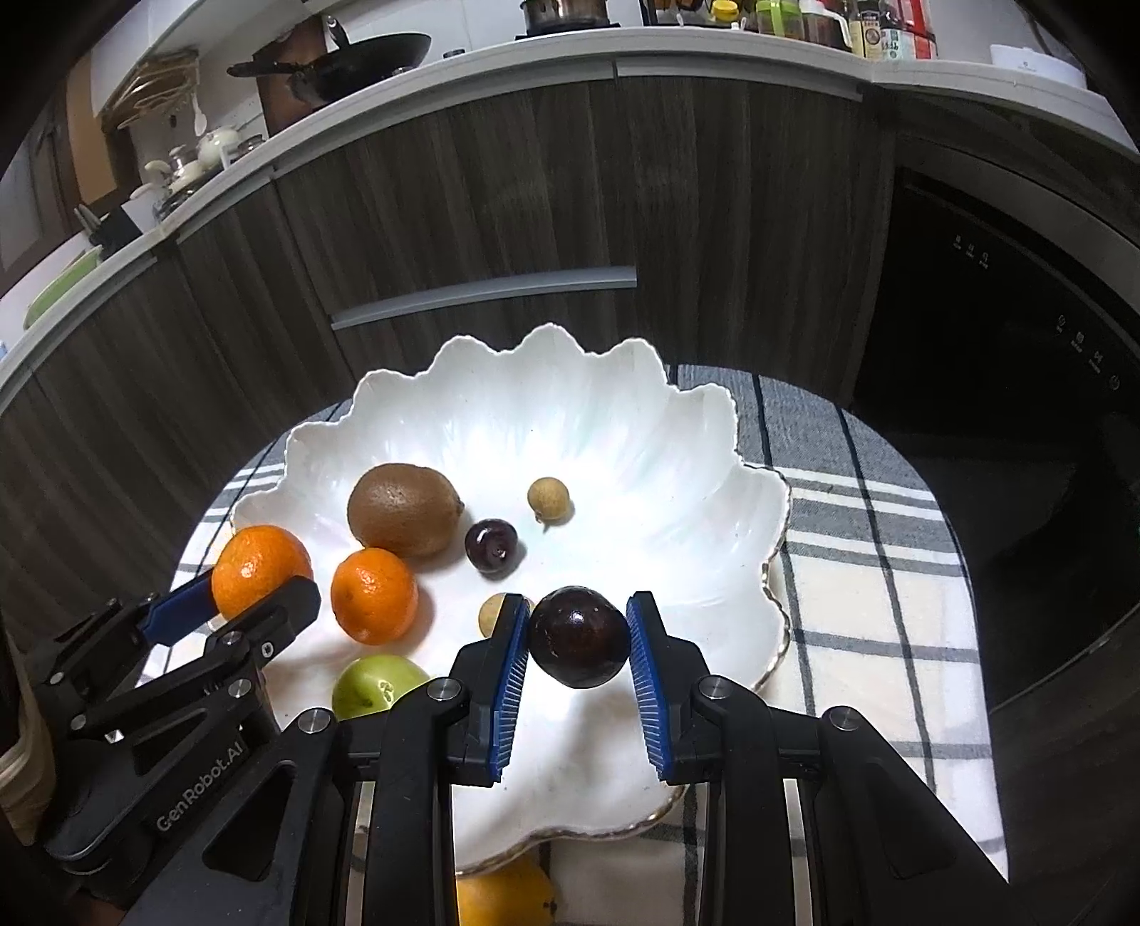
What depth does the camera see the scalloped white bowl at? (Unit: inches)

Around 8.5 inches.

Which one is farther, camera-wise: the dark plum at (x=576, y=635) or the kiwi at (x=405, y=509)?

The kiwi, I'd say.

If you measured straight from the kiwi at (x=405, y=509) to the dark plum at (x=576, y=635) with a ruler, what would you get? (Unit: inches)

Approximately 5.4 inches.

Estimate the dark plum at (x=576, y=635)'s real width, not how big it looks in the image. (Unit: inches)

Around 1.1 inches across.

